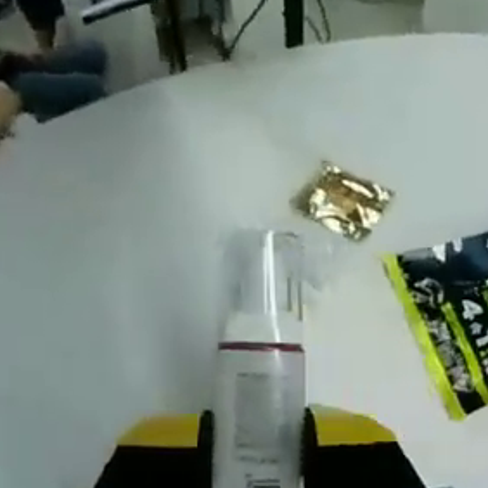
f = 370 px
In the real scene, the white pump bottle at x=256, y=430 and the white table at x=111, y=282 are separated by 18.4 cm, point to point.
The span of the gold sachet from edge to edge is 6.6 cm.
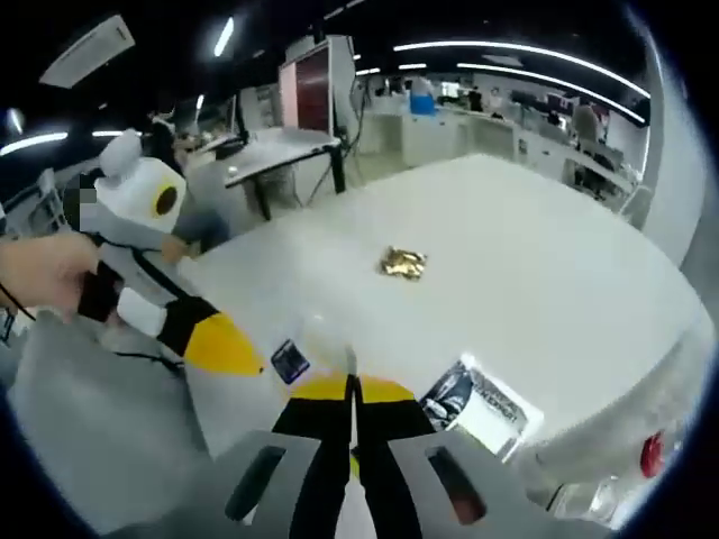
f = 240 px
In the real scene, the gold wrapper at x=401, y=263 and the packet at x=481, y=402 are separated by 22.0 cm, point to point.
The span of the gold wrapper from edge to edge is 6.8 cm.
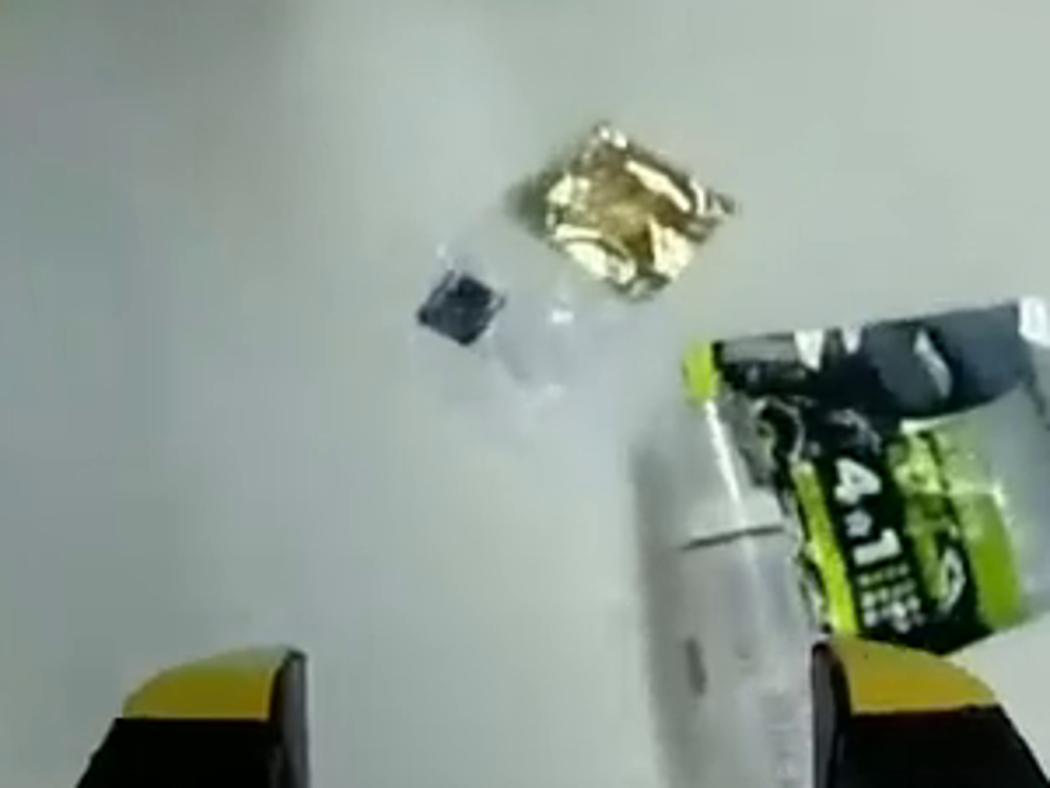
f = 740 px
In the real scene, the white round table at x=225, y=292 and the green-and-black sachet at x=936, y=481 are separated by 24.7 cm, point to point.
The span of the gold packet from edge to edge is 6.5 cm.
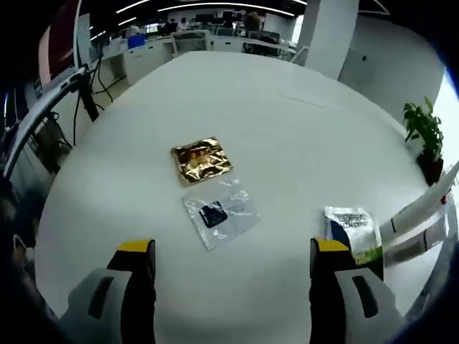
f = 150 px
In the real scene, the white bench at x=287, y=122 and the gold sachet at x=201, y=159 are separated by 17.2 cm, point to point.
